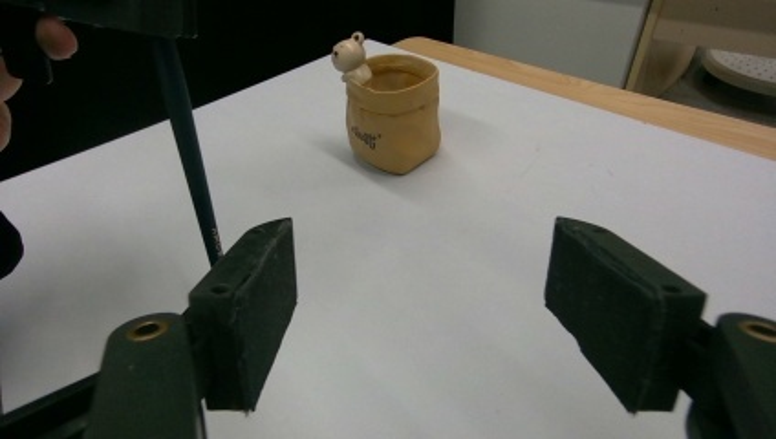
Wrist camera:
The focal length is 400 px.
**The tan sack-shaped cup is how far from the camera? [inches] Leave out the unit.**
12.0

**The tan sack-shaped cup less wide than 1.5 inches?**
no

